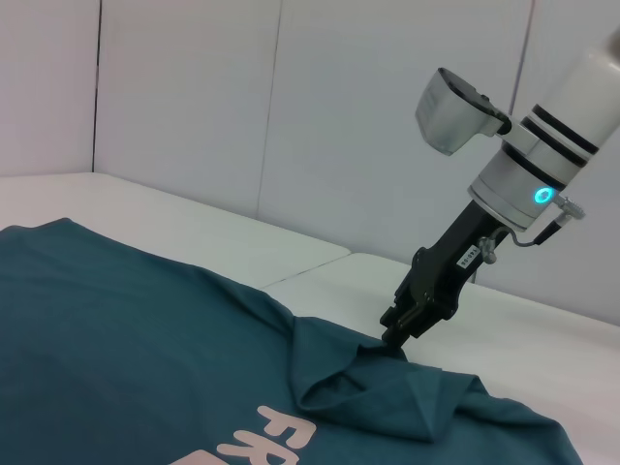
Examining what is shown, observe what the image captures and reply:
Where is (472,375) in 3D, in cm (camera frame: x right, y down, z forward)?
(14.3, 11.8, 50.3)

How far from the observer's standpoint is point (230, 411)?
431 mm

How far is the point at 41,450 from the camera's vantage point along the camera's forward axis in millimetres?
360

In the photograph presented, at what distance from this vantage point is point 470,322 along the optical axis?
2.314 ft

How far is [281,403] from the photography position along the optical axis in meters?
0.452

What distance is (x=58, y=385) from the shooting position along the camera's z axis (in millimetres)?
432

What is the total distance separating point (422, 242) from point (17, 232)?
55.7 centimetres

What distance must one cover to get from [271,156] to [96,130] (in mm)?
407

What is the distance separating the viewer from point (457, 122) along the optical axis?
0.445 m

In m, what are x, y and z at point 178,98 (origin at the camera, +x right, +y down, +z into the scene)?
(-0.228, -0.252, 1.083)

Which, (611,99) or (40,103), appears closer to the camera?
(611,99)

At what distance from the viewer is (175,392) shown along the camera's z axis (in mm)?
445

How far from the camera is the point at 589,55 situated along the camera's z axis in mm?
433

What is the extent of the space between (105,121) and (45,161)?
0.470 feet

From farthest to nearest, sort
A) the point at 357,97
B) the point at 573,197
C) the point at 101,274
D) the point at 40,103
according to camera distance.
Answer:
the point at 40,103 > the point at 357,97 > the point at 573,197 > the point at 101,274

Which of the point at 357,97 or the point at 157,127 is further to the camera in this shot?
the point at 157,127

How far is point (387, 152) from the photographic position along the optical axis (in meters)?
0.904

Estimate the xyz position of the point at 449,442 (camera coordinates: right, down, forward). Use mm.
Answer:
(107, 151, 434)

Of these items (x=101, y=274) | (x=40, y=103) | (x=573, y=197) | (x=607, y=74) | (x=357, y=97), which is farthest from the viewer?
(x=40, y=103)

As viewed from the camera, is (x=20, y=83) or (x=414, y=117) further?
(x=20, y=83)

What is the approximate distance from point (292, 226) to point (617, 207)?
19.21 inches

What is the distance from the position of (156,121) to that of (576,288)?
0.772 m

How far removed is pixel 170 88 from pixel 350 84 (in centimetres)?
36.0
